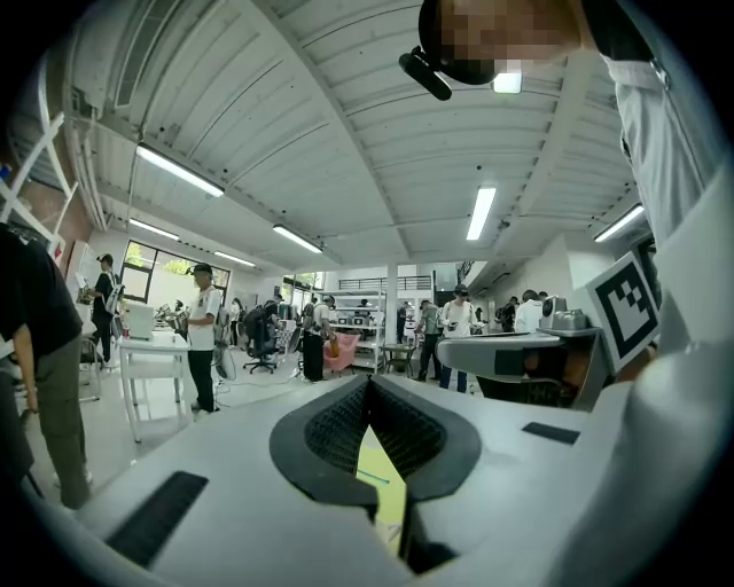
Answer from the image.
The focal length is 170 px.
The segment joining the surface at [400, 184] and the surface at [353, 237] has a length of 1.78 m.
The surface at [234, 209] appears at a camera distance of 2.52 m.
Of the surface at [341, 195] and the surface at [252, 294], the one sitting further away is the surface at [252, 294].
